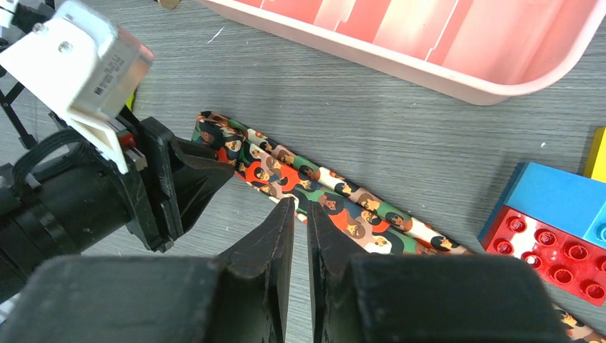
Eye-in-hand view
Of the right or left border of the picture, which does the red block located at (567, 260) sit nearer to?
right
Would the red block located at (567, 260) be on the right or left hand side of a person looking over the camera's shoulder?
right
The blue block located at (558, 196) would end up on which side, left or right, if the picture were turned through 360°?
right
